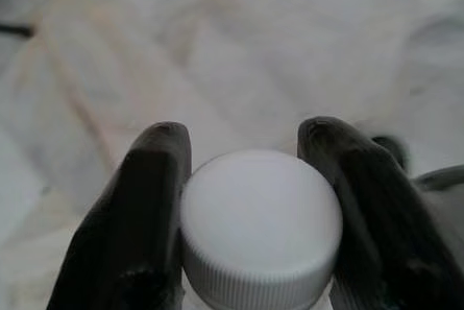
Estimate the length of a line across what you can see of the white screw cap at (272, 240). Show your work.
Physical size ≈ 2.5 cm
Endpoints: (184, 240), (340, 240)
Size in the image = 340 − 184 = 156 px
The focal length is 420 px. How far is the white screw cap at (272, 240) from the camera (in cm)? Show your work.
Distance = focal length × physical size / size in the image = 420 × 2.5 / 156 = 6.7 cm
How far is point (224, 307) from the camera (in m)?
0.07
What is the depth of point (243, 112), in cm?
67.5
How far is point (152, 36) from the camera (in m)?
0.74
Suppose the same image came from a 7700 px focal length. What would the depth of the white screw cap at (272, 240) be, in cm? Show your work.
Distance = focal length × physical size / size in the image = 7700 × 2.5 / 156 = 123.4 cm
